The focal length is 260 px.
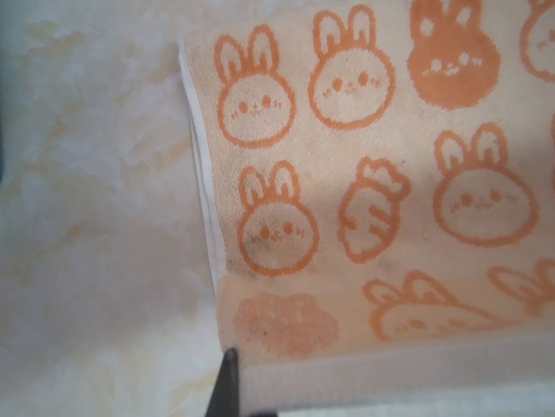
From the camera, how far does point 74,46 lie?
0.17m

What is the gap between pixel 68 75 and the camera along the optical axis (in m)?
0.17

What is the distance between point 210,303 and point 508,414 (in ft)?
0.60

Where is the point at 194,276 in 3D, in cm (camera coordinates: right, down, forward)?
(-5.6, 4.3, 16.6)

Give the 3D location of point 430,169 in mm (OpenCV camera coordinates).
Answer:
(88, -21, 168)

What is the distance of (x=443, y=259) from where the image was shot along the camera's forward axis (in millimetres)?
162

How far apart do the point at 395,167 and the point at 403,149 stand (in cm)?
1.0

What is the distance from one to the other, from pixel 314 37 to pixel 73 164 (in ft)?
0.60

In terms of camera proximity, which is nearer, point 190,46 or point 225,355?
point 225,355

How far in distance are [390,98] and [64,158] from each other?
0.22 m

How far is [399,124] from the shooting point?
0.17 meters

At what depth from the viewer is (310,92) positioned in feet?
0.55

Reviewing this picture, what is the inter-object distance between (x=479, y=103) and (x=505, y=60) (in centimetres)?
2.6

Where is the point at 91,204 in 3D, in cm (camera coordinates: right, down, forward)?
(-13.3, -0.3, 16.7)

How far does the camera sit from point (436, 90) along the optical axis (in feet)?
0.56

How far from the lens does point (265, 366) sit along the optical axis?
79 mm

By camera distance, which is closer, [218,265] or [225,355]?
[225,355]

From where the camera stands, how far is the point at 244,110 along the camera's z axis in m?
0.17

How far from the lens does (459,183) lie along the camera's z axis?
6.61 inches

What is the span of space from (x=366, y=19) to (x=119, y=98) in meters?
0.17
